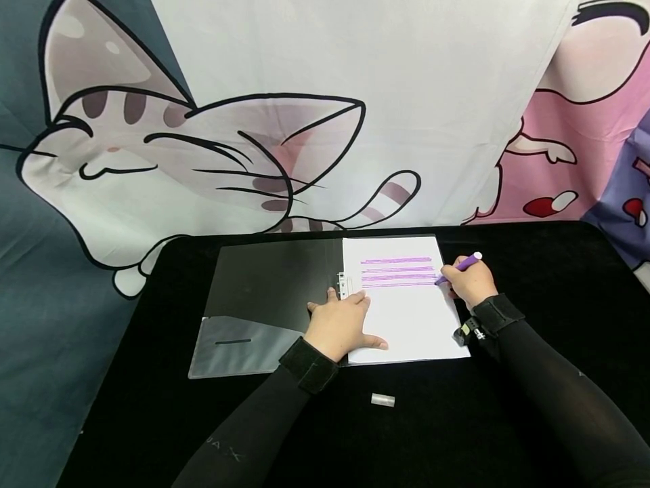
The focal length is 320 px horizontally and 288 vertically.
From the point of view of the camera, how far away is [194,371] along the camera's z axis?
0.559 m

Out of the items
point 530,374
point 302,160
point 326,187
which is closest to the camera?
point 530,374

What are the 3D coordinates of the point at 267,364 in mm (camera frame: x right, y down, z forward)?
(-95, 227, 560)

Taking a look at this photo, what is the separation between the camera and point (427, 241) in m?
0.710

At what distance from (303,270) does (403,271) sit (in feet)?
0.678

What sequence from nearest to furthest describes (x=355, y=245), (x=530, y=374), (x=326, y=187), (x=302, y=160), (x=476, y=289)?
(x=530, y=374)
(x=476, y=289)
(x=302, y=160)
(x=326, y=187)
(x=355, y=245)

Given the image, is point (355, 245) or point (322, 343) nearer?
point (322, 343)

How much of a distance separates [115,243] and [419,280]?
1.836 ft

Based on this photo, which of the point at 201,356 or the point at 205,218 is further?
the point at 205,218

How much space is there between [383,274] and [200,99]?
0.458 meters

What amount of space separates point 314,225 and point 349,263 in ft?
0.446

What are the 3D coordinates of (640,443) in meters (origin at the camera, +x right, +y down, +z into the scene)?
(0.348, 0.245, 0.323)

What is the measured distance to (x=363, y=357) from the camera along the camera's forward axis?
0.541 metres

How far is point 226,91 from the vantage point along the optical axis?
1.555 feet

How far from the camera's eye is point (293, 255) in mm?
711

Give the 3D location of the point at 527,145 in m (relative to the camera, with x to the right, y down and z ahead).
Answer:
(0.360, -0.195, 0.543)

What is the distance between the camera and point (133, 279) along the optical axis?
66.4 centimetres

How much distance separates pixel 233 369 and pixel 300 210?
355 mm

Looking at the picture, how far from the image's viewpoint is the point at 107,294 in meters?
0.572

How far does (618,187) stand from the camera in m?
0.572

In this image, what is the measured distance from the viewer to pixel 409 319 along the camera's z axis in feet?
1.901

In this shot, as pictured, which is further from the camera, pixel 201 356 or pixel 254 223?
pixel 254 223

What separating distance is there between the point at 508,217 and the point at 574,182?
0.490ft
